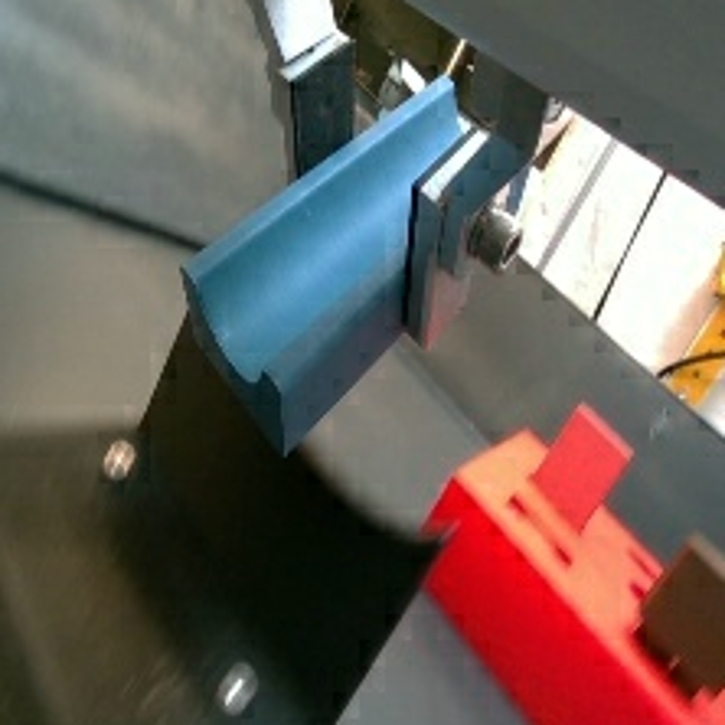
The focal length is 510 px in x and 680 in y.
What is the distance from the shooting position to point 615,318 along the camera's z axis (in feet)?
2.02

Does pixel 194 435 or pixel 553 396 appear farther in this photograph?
pixel 553 396

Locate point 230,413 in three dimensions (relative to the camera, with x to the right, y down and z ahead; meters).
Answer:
(-0.049, 0.014, 0.187)

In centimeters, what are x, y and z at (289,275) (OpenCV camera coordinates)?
(-1.8, -1.6, 12.6)

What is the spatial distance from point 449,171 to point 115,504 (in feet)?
0.46

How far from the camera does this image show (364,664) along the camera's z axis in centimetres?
15.7

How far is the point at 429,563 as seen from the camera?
15.0 cm

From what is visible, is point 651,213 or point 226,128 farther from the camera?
point 651,213

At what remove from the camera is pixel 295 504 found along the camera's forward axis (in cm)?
17.2

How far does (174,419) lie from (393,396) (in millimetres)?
290

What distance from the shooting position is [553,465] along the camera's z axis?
34.8 centimetres

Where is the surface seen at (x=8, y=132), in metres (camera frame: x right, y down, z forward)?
(-0.206, -0.101, 0.287)

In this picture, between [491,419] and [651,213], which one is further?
[651,213]

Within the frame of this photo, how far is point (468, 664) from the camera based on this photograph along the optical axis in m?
0.26

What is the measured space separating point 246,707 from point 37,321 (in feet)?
0.53

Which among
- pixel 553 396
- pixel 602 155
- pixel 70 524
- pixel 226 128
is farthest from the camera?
pixel 602 155

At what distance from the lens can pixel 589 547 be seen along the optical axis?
33.6 cm

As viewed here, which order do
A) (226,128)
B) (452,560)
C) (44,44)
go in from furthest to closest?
(226,128), (44,44), (452,560)

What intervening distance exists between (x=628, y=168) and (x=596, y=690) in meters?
0.55

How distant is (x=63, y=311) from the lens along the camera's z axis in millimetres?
243

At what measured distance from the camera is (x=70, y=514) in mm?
160

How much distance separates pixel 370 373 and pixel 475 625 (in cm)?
23.3

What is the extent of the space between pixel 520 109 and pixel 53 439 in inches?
6.65
